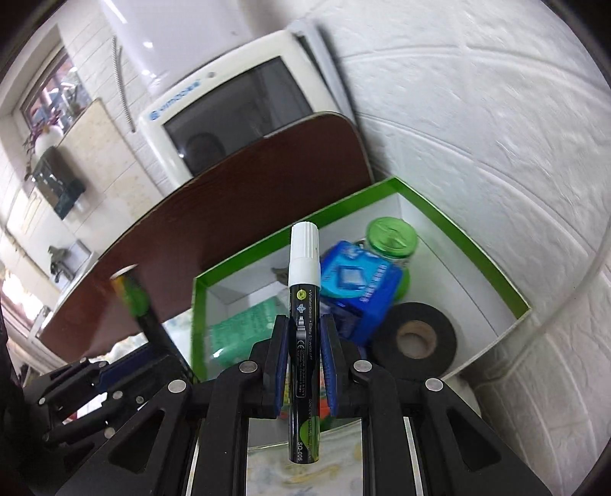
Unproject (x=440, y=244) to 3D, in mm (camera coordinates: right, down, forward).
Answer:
(148, -20, 226)

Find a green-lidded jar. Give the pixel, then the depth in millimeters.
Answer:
(391, 237), 194 millimeters

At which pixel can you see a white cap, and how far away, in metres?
(305, 255), 0.131 metres

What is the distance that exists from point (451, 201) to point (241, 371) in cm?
20.9

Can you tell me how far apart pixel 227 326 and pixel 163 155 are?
223 mm

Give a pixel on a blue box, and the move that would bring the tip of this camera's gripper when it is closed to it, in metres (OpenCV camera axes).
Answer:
(363, 290), offset (0.040, -0.017, 0.030)

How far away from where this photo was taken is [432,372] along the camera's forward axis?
0.160m

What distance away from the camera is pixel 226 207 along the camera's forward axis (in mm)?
257

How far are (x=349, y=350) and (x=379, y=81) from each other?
0.774 ft

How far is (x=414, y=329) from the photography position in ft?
0.632

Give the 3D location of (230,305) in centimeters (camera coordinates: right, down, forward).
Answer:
(-10.4, 6.1, 32.0)

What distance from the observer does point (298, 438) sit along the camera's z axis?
0.308ft

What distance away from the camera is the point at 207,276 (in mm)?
287

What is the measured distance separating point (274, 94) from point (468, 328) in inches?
13.15

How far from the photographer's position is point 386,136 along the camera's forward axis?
9.27 inches

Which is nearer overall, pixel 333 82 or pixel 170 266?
pixel 333 82

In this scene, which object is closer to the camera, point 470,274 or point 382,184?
point 470,274

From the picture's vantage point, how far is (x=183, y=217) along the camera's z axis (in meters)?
0.250

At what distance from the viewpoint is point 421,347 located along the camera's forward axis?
187mm

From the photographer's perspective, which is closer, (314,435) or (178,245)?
(314,435)
